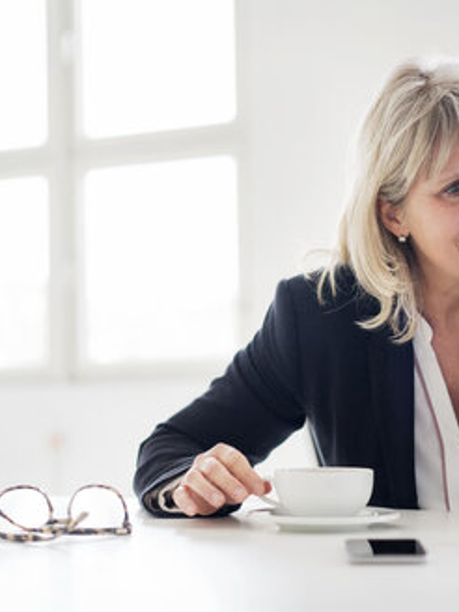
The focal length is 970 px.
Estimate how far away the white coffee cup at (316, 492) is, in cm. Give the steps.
Opposite edges: (273, 492), (372, 492)
Physical size across the view ≈ 11.1 cm
Apparent size = 372 - 273 = 99 px
Distance = focal length · physical size / apparent size = 970 · 11.1 / 99 = 108.8 cm
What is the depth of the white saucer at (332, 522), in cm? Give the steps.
Opposite edges: (246, 518), (400, 520)
Physical size across the view ≈ 16.7 cm
Apparent size = √((400 - 246)² + (520 - 518)²) = 154 px
Distance = focal length · physical size / apparent size = 970 · 16.7 / 154 = 105.2 cm
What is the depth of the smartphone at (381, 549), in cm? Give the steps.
Opposite edges: (346, 550), (426, 550)
Physical size across the view ≈ 7.0 cm
Apparent size = 426 - 346 = 80 px
Distance = focal length · physical size / apparent size = 970 · 7.0 / 80 = 84.9 cm
